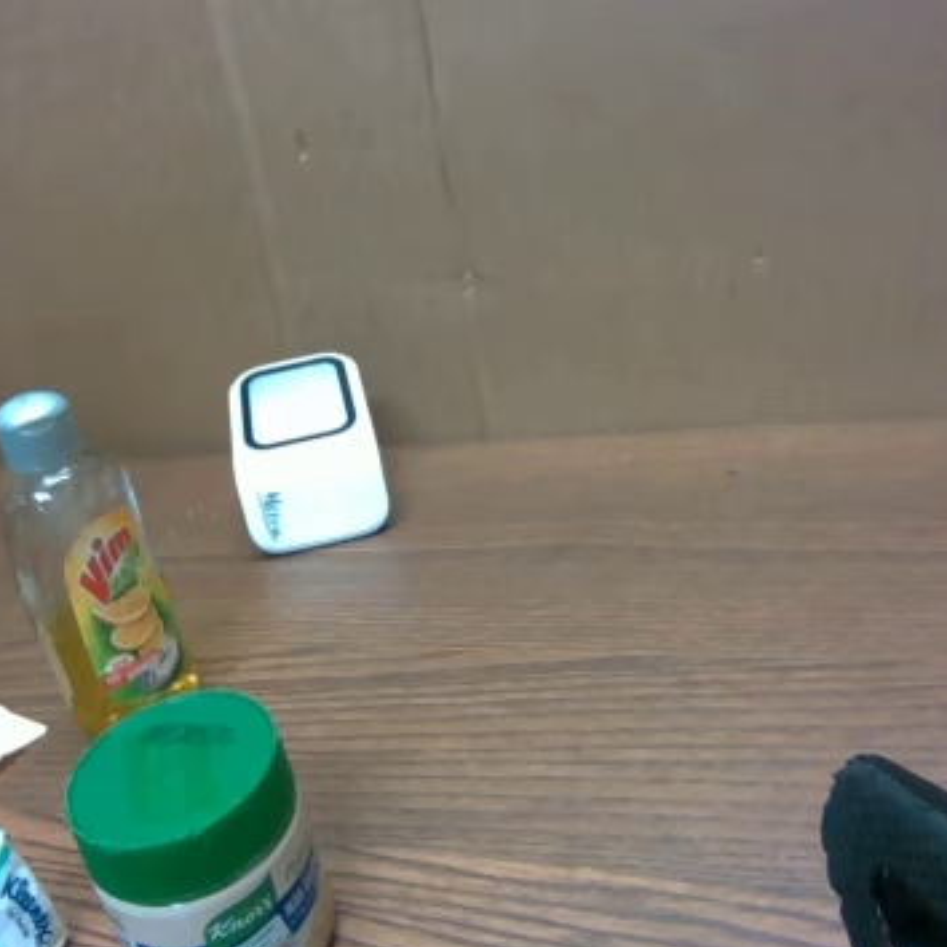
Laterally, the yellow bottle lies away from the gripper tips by 0.138 m to the left.
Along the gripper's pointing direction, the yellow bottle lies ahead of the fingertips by 0.244 m.
